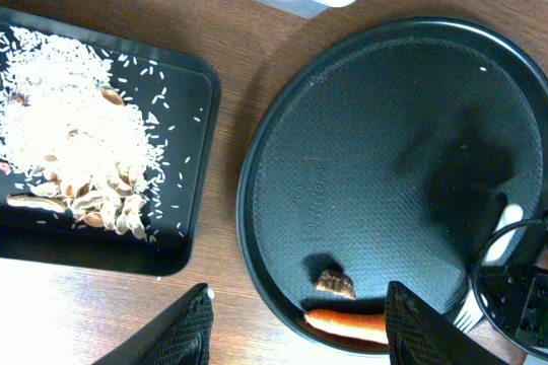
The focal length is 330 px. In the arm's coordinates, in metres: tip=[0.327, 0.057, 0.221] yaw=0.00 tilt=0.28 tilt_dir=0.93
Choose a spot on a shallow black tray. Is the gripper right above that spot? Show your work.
Shallow black tray: at (412, 137)
Where the gripper would land: (259, 164)
Offset right in the image: about 0.154 m
Offset up in the image: about 0.025 m
Image right, in the arm's axes = (cos(yaw), sin(yaw)) = (cos(0.00), sin(0.00)) = (1.000, 0.000)
Image up, in the arm's axes = (-sin(yaw), cos(yaw)) = (0.000, 1.000)
Move = offset right * image right + offset up * image up = 0.154 * (1.000, 0.000) + 0.025 * (0.000, 1.000) = (0.154, 0.025) m
Target = tip + move = (0.327, 0.057) + (0.154, 0.025) = (0.481, 0.082) m
Distance to move = sqrt(0.154^2 + 0.025^2) = 0.156 m
Lined up (within 0.02 m)? 0.156 >= 0.02, so no
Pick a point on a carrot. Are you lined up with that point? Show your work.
Carrot: at (355, 325)
Where the gripper would land: (259, 164)
Offset right in the image: about 0.100 m
Offset up in the image: about -0.179 m
Image right, in the arm's axes = (cos(yaw), sin(yaw)) = (cos(0.00), sin(0.00)) = (1.000, 0.000)
Image up, in the arm's axes = (-sin(yaw), cos(yaw)) = (0.000, 1.000)
Move = offset right * image right + offset up * image up = 0.100 * (1.000, 0.000) + (-0.179) * (0.000, 1.000) = (0.100, -0.179) m
Target = tip + move = (0.327, 0.057) + (0.100, -0.179) = (0.427, -0.122) m
Distance to move = sqrt(0.100^2 + (-0.179)^2) = 0.205 m
Lined up (within 0.02 m)? 0.205 >= 0.02, so no
